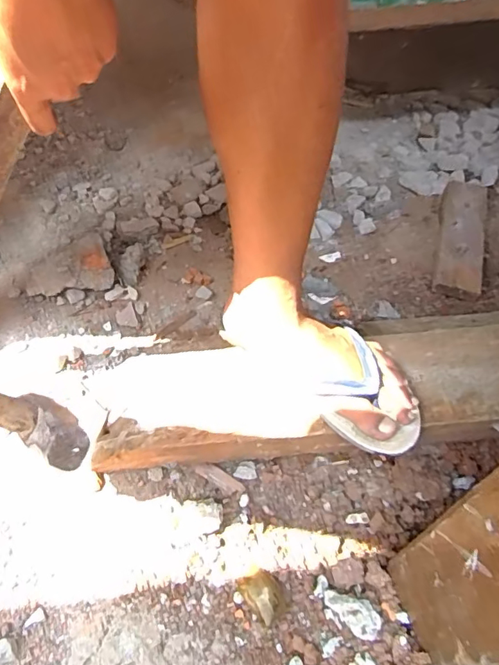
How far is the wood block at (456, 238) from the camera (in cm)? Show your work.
Opposite edges: (465, 181), (456, 296)
Actual size ≈ 17.5 cm
Apparent size = √((465 - 456)² + (296 - 181)²) = 115 px
Focal length ≈ 490 px
Distance = focal length × actual size / apparent size = 490 × 17.5 / 115 = 74.6 cm
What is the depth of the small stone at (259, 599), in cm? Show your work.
Opposite edges: (241, 577), (275, 620)
Actual size ≈ 5.2 cm
Apparent size = √((275 - 241)² + (620 - 577)²) = 55 px
Distance = focal length × actual size / apparent size = 490 × 5.2 / 55 = 46.3 cm
